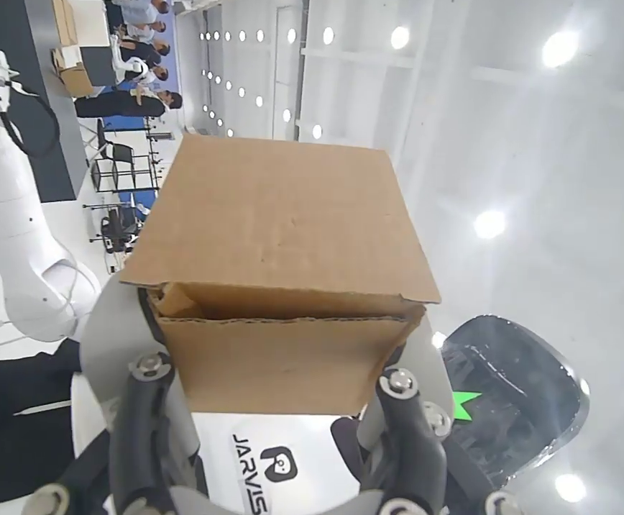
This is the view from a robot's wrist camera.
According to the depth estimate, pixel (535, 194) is 3.60 m from the camera.
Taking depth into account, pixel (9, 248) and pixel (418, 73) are 5.09 m apart.
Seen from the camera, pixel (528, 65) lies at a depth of 3.78 m.
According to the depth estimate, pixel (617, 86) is 3.04 m from the camera.
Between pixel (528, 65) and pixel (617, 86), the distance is 0.97 m.
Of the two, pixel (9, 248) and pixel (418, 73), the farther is pixel (418, 73).
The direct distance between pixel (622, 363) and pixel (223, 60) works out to 8.33 m.
